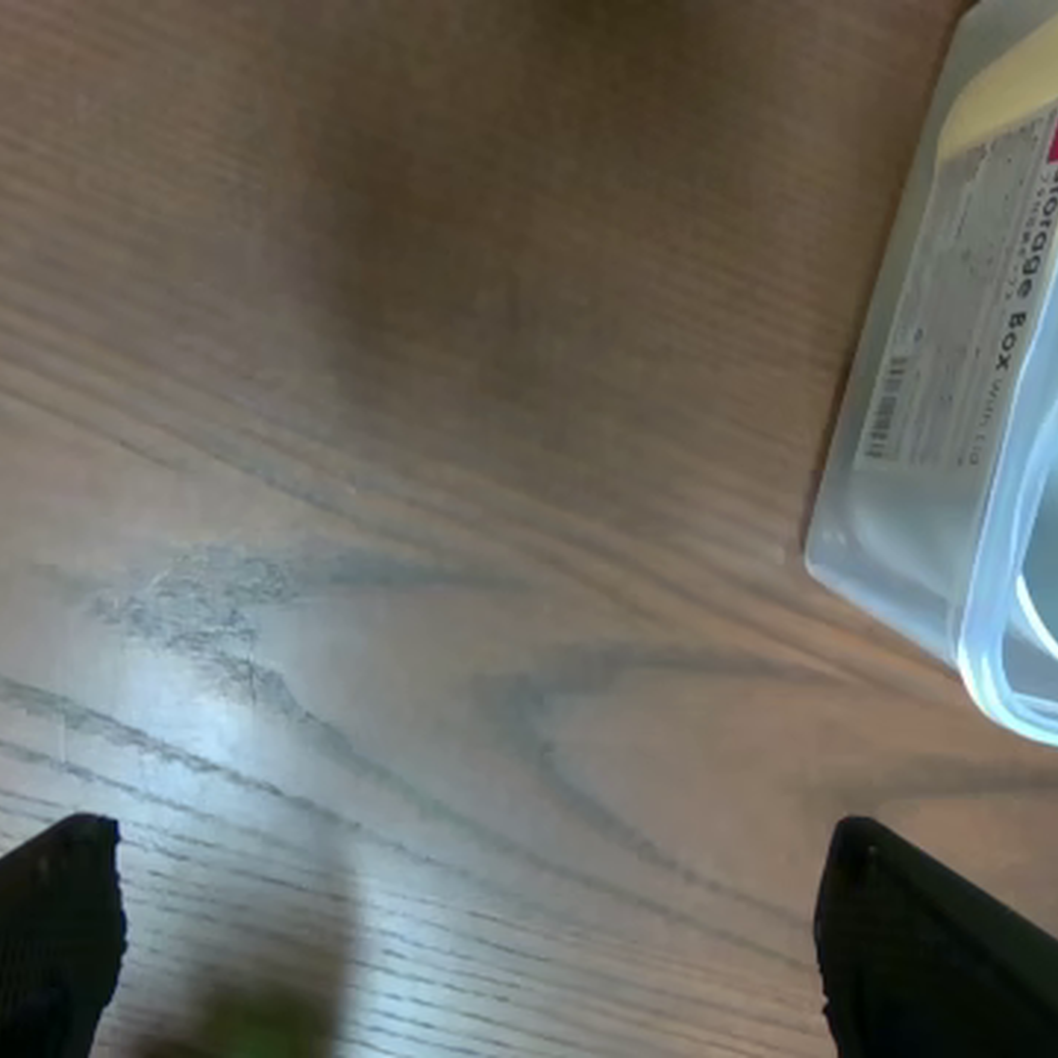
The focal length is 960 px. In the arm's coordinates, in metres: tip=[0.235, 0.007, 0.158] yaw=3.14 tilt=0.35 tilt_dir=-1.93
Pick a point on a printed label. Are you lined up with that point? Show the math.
Printed label: pixel (962, 333)
Spot straight below the gripper: (376, 572)
Error right in the picture ≈ 0.123 m
Error up in the picture ≈ 0.061 m
Picture right, in the arm's axes = (cos(yaw), sin(yaw)) = (cos(3.14), sin(3.14)) = (-1.000, 0.002)
Picture up, in the arm's axes = (-sin(yaw), cos(yaw)) = (-0.002, -1.000)
Move = error right * picture right + error up * picture up = 0.123 * (-1.000, 0.002) + 0.061 * (-0.002, -1.000) = (-0.123, -0.061) m
New position = tip + move = (0.235, 0.007) + (-0.123, -0.061) = (0.112, -0.054) m
Distance to move = sqrt((-0.123)^2 + (-0.061)^2) = 0.137 m
Lined up (within 0.02 m)? 0.137 >= 0.02, so no
